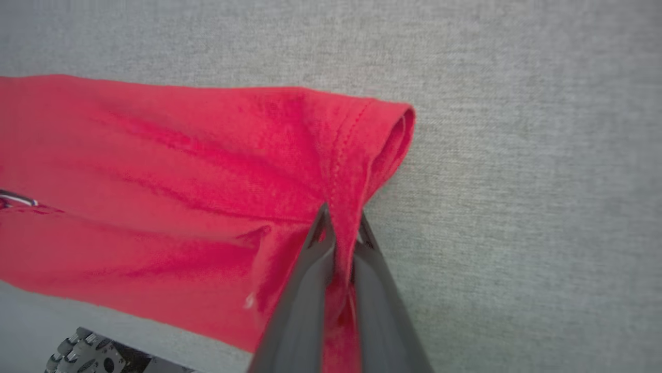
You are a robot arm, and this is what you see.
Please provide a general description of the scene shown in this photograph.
A red piece of clothing or fabric lies across a grey, woven-looking surface. Two dark gripper fingers hold it near its stitched edge. Part of a black perforated object is visible in the lower left corner.
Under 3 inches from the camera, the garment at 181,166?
no
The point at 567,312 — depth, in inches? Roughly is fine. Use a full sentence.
The point at 567,312 appears at a camera distance of 4 inches.
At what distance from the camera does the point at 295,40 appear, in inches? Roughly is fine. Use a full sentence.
The photo places the point at 295,40 at a depth of 5 inches.
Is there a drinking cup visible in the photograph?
No, there is none.
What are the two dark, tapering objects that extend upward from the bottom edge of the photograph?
The fingers of a gripper.
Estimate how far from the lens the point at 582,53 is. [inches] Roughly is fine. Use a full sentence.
The point at 582,53 is at a depth of 4 inches.
